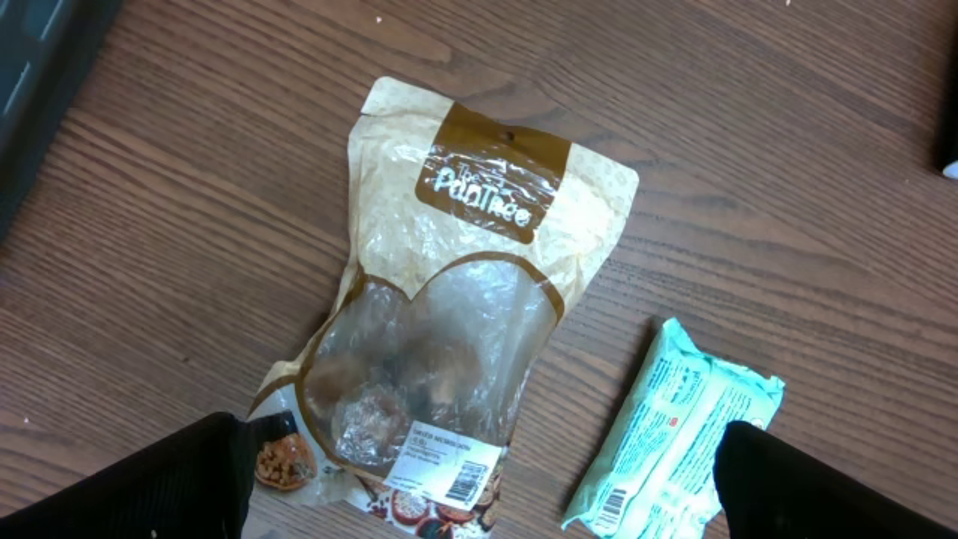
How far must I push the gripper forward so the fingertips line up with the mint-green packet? 4.4 inches
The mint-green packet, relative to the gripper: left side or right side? right
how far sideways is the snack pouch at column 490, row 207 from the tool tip 0.2 inches to the right
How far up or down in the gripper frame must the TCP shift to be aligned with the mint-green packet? 6.0 inches down
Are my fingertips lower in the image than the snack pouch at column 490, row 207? yes
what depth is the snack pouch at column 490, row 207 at 9.9 inches
